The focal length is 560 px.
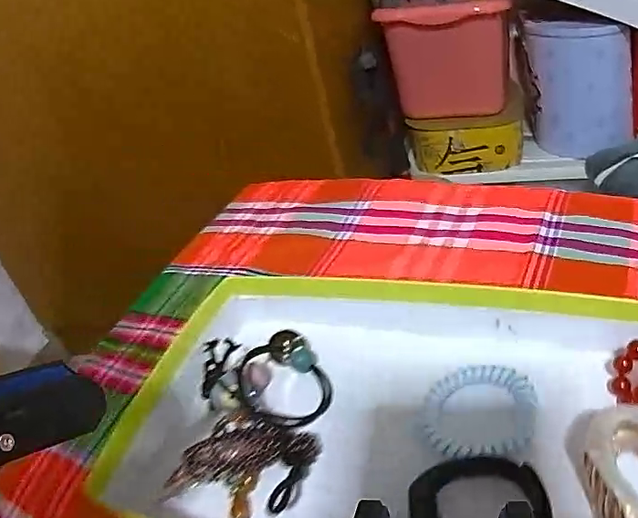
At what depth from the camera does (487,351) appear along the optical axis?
26.3 cm

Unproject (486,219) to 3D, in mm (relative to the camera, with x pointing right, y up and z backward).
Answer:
(108, 28, -357)

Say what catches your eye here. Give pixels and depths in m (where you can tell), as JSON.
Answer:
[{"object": "shallow tray", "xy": [444, 292], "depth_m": 0.270}, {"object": "pale blue spiral hair tie", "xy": [480, 406]}]

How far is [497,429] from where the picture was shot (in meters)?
0.226

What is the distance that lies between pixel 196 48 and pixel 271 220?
40.0cm

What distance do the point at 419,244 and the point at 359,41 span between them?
60.3 centimetres

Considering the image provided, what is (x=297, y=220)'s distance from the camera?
423mm

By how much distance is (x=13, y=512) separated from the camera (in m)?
0.270

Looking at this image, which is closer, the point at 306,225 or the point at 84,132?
the point at 306,225

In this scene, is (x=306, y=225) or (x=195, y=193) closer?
(x=306, y=225)

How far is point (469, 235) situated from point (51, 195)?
32.83 inches

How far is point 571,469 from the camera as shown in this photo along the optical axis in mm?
199

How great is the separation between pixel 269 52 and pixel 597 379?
60.2cm

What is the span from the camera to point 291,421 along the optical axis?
251mm

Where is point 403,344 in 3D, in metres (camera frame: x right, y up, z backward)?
(0.043, -0.043, -0.282)

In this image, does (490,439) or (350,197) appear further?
(350,197)

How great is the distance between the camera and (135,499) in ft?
0.807

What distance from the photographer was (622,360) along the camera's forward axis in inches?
8.58
